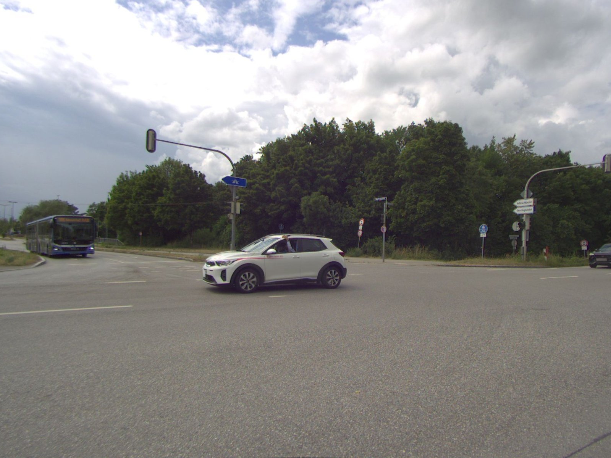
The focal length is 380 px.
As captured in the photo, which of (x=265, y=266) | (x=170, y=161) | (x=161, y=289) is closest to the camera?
(x=161, y=289)

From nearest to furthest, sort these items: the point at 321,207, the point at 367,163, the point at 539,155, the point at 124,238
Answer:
1. the point at 321,207
2. the point at 367,163
3. the point at 539,155
4. the point at 124,238

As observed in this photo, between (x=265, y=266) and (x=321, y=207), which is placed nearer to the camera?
(x=265, y=266)

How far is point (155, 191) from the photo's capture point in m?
64.5

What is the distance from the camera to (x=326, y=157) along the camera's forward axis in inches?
1848

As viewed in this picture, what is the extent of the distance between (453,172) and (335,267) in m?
23.4

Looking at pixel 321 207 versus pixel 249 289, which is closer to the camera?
pixel 249 289

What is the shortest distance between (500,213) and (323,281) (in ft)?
126

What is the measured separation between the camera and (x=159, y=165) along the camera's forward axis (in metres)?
68.7

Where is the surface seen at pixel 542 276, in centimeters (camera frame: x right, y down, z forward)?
(892, 172, 1414)

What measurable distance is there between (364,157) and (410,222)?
1495 cm

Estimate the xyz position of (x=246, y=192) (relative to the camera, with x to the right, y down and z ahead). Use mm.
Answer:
(-6278, -3698, 40228)

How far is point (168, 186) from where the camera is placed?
5754 centimetres

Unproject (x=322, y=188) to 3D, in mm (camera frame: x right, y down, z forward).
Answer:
(1843, -4167, 40530)

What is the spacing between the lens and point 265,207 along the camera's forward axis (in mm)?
39402

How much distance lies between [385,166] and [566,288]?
92.0 ft

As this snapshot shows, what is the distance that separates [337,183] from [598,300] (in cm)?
3603

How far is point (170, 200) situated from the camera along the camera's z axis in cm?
5701

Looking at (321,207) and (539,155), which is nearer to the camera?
(321,207)

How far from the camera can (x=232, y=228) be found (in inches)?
2094

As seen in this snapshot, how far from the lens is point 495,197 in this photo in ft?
155

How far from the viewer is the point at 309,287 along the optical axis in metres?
10.1

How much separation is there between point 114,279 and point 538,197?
54.4 meters
